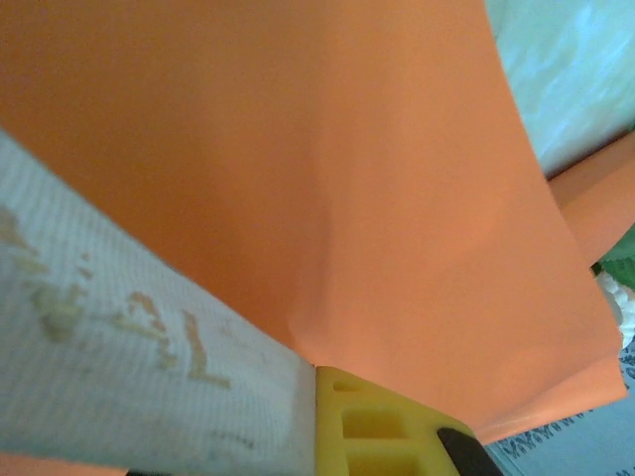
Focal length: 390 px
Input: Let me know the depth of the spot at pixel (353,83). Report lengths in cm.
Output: Approx. 7.8 cm.
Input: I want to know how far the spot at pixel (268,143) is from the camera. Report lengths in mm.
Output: Approx. 77 mm.
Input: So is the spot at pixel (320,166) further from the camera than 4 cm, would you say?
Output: Yes.
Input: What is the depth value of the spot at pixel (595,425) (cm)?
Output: Approx. 45.5 cm.
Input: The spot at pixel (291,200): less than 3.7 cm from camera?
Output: No.
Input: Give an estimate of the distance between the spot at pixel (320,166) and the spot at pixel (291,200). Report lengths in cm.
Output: Approx. 1.0 cm.
